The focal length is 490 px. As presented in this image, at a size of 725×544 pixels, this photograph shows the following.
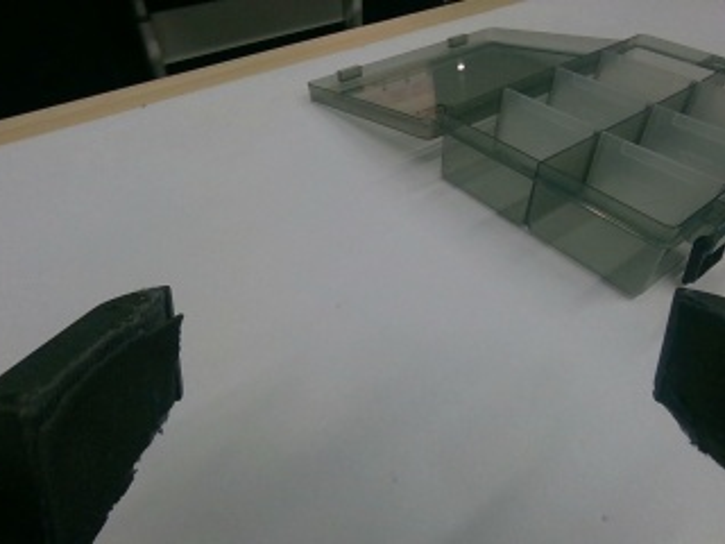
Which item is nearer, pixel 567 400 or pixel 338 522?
pixel 338 522

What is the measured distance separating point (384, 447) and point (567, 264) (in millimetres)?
130

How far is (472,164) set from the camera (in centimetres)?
27.3

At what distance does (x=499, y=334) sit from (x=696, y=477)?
8.3 centimetres

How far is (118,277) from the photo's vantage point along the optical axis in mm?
243

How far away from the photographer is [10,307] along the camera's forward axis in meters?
0.231

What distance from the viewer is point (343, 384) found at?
194mm

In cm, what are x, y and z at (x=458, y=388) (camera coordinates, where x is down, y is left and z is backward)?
(4.5, -3.7, -19.0)

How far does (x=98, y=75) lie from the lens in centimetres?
97.1

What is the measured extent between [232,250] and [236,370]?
7.6 centimetres

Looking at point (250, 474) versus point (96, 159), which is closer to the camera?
point (250, 474)

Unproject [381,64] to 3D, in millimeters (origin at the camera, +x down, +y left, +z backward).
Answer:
(-171, -16, -405)

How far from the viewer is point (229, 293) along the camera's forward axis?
23.2 cm

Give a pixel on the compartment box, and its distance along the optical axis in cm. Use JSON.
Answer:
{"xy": [619, 148], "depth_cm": 23.8}

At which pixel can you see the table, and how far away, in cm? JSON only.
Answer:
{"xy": [234, 261], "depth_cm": 24.8}

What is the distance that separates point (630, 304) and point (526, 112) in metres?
0.125

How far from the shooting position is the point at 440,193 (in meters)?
0.284

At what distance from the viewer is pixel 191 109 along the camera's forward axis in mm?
370

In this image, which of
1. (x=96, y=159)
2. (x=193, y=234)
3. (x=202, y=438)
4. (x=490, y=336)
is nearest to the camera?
(x=202, y=438)
